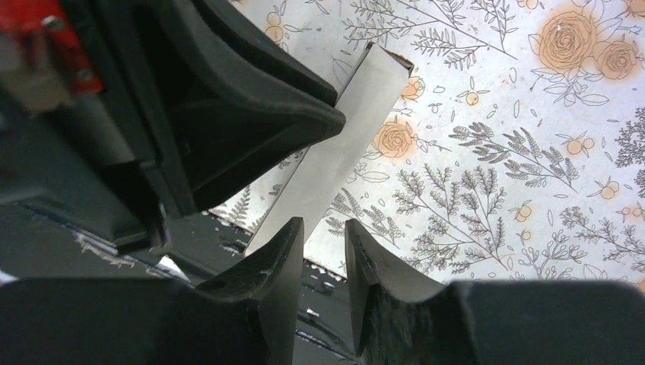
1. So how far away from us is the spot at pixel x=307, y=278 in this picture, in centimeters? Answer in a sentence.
In this image, the depth of the spot at pixel x=307, y=278 is roughly 26.7 cm.
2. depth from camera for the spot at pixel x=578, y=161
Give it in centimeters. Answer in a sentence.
The estimated depth of the spot at pixel x=578, y=161 from the camera is 25.2 cm.
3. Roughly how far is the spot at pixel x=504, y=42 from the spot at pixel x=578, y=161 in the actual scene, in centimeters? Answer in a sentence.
The segment joining the spot at pixel x=504, y=42 and the spot at pixel x=578, y=161 has a length of 10.9 cm.
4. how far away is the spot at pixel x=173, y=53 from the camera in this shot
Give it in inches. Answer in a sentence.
The camera sees the spot at pixel x=173, y=53 at a depth of 3.0 in.
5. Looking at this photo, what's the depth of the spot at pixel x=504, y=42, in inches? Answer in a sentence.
Looking through the camera, the spot at pixel x=504, y=42 is about 9.3 in away.
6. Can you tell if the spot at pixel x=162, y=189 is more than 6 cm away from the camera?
Yes
